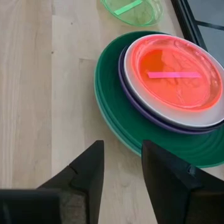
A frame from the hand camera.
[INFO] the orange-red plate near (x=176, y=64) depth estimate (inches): 14.0
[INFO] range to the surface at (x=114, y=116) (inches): 10.6
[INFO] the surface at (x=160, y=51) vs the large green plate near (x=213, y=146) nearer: large green plate near (x=213, y=146)
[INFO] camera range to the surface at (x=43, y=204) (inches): 1.4
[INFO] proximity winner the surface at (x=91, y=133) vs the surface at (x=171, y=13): surface at (x=91, y=133)
